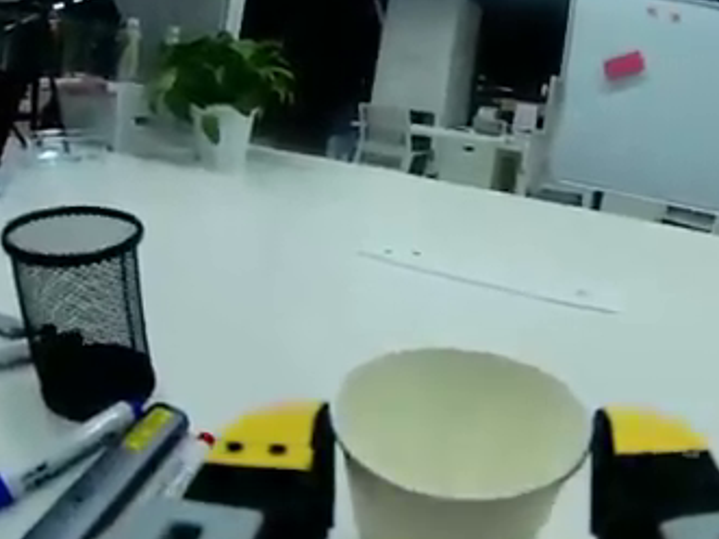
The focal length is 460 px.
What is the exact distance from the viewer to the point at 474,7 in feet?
17.55

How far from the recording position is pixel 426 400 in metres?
0.12

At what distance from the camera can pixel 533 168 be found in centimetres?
293.7

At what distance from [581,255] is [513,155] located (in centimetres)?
296.7

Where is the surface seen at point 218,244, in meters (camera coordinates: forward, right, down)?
(0.516, -0.165, -0.024)

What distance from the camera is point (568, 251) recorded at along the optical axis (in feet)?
2.02

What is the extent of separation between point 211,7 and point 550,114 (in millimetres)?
1062

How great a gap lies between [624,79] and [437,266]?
907 mm

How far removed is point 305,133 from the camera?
5127mm

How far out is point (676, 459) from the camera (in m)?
0.07

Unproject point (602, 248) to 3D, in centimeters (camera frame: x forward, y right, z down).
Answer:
(64.2, 37.6, -2.4)

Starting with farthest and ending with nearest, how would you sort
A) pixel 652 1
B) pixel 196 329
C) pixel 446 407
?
1. pixel 652 1
2. pixel 196 329
3. pixel 446 407

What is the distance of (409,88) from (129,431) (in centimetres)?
594.7

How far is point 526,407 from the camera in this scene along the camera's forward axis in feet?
0.37

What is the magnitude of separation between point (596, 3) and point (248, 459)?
4.381 feet

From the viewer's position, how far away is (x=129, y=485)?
0.570 feet

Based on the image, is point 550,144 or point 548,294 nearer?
point 548,294

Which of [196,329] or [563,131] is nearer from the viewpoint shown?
[196,329]

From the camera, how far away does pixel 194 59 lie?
88.8 cm

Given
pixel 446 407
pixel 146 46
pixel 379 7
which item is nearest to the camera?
pixel 446 407

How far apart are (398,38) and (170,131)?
5209 millimetres

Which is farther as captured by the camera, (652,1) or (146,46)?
(146,46)

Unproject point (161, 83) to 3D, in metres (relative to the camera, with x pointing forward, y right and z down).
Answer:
(0.975, -0.502, -0.415)
